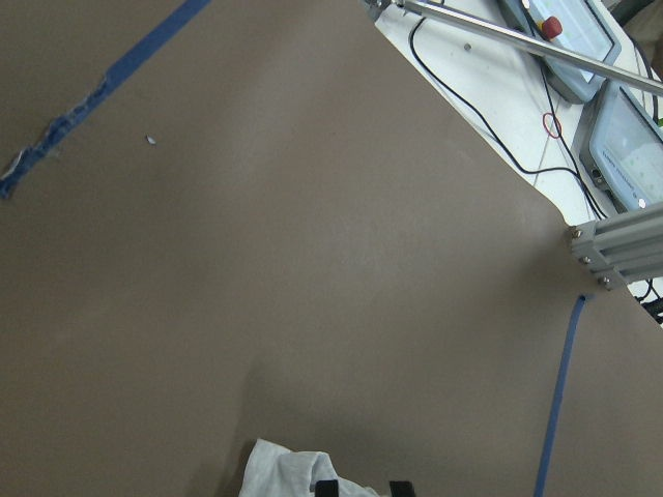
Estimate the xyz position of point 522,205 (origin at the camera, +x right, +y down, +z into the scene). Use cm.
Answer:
(17.3, -4.2, 43.7)

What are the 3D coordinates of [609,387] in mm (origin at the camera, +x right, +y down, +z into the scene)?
(253, 125, 439)

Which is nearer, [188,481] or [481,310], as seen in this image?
[188,481]

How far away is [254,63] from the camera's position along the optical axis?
32.1 centimetres

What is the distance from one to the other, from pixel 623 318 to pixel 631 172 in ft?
1.19

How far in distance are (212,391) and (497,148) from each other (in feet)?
1.68

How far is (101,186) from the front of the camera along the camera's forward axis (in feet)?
0.82

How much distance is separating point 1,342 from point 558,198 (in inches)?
26.04

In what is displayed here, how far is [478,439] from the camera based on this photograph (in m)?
0.34

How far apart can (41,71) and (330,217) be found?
0.596 feet

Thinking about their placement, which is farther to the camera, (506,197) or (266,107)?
(506,197)

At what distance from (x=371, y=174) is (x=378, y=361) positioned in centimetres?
13.4

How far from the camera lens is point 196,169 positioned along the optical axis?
0.28 m

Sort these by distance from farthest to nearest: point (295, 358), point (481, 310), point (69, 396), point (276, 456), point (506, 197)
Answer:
point (506, 197)
point (481, 310)
point (295, 358)
point (276, 456)
point (69, 396)

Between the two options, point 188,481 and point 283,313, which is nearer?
point 188,481

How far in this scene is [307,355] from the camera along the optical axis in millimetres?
287

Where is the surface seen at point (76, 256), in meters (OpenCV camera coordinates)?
(-0.125, 0.002, 0.236)

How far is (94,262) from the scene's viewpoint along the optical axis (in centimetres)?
24.0

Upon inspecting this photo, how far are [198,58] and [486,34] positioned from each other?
1.464ft

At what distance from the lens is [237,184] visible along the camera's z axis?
29.2 centimetres

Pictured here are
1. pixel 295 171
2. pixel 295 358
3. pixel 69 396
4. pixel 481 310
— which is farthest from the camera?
pixel 481 310

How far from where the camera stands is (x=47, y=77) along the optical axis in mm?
250

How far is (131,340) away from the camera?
23.9 cm
